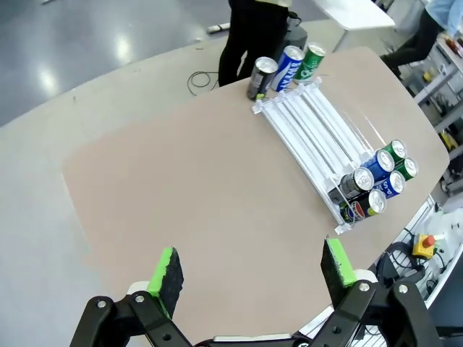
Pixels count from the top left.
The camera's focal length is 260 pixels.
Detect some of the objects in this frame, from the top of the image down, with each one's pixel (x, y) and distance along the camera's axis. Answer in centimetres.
white table: [351, 15], 100.7 cm
green soda can: [315, 53], 60.7 cm
blue soda can: [291, 58], 57.9 cm
black soda can: [265, 69], 56.7 cm
green soda can: [396, 148], 53.3 cm
blue soda can: [381, 164], 50.3 cm
green soda can: [408, 167], 52.2 cm
white table: [210, 178], 56.8 cm
black soda can: [357, 182], 49.3 cm
blue soda can: [393, 185], 49.3 cm
black soda can: [373, 202], 48.5 cm

